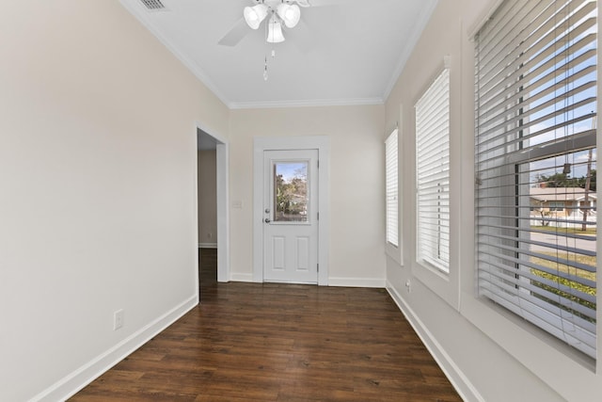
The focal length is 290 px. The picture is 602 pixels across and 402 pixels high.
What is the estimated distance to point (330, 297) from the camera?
11.9 feet

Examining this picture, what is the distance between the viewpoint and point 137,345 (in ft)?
7.60

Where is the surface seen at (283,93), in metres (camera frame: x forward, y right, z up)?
(3.87, -0.23, 1.42)

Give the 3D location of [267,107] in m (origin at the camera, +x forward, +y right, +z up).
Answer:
(4.23, -0.48, 1.35)

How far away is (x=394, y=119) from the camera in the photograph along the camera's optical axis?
344 centimetres

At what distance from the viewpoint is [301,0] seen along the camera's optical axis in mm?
1741

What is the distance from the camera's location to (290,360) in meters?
2.15

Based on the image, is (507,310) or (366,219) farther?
(366,219)

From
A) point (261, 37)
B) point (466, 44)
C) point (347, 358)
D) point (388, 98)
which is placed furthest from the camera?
point (388, 98)

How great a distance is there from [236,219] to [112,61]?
2.61 metres

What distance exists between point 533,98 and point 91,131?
2.37 m

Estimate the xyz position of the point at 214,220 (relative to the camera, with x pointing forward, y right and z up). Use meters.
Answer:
(7.49, -2.20, -0.50)

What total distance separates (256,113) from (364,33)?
2.11 m

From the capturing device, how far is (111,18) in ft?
6.67

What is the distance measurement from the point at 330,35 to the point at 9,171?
240 cm

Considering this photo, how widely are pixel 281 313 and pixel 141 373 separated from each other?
1.39 m

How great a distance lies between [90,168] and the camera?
1.86m

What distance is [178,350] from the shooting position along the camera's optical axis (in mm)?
2297

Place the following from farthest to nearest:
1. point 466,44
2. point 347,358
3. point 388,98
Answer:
point 388,98 → point 347,358 → point 466,44

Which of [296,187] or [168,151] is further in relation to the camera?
[296,187]

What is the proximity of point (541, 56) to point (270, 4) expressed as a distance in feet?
5.36

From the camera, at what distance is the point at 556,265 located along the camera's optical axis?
1.12m

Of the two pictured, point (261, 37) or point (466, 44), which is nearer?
point (466, 44)
